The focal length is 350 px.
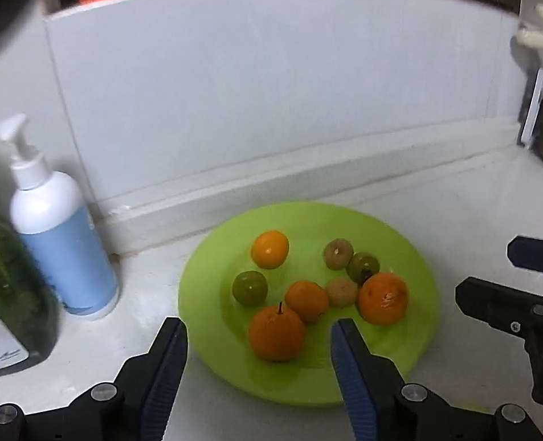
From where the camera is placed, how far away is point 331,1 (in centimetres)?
29.5

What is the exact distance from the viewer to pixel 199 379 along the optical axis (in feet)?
0.78

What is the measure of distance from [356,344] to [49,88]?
292 millimetres

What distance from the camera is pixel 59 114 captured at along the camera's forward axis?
25.2 centimetres

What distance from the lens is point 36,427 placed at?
0.200 feet

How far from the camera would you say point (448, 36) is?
37.3 cm

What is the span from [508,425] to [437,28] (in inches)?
17.64

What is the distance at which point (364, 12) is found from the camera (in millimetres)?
314

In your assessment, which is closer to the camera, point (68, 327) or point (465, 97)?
point (68, 327)

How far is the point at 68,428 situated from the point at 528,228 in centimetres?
49.1

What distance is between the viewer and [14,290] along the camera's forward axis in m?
0.21

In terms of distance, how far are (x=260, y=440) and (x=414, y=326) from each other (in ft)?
0.48

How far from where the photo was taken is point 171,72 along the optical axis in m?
0.28

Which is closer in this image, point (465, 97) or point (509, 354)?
point (509, 354)

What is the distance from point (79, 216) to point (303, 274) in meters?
0.20

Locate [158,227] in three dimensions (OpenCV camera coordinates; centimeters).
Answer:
(-11.6, 0.6, 34.5)

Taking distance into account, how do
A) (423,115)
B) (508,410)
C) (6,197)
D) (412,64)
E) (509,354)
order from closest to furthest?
(508,410) → (509,354) → (6,197) → (412,64) → (423,115)

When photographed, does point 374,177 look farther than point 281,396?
Yes

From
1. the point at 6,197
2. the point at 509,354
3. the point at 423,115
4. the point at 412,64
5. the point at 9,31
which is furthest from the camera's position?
the point at 423,115

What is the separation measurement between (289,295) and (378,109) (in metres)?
0.26

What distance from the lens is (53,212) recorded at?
0.686 ft

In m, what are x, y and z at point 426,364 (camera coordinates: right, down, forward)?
(0.123, 0.112, 0.240)

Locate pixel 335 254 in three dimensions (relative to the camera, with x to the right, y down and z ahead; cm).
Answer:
(5.7, 3.0, 30.5)
